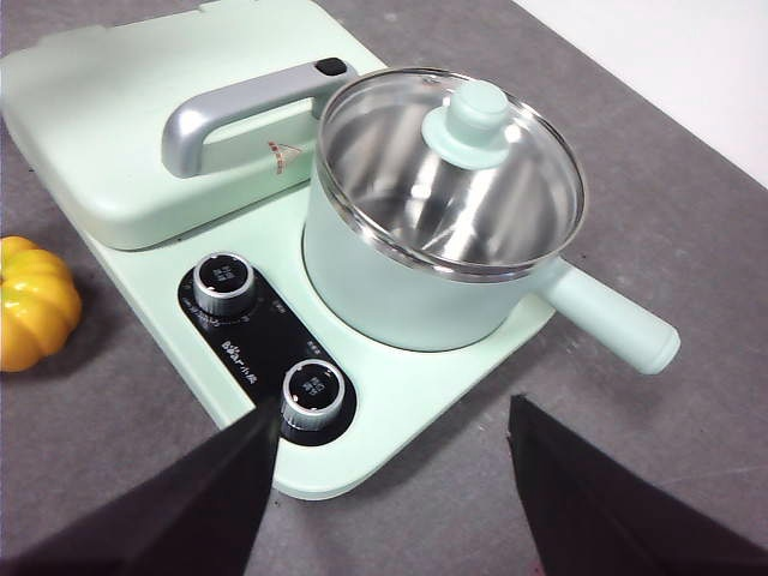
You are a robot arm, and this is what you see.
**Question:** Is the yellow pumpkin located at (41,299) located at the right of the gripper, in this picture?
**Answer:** No

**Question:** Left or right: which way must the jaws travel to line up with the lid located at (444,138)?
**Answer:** Right for the lid located at (444,138).

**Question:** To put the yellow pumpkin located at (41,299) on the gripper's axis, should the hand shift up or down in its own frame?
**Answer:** It's down.

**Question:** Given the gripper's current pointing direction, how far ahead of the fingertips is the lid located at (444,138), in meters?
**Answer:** 0.186 meters forward.

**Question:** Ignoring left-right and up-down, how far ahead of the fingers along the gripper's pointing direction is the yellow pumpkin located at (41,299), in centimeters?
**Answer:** 18.0 centimeters forward.

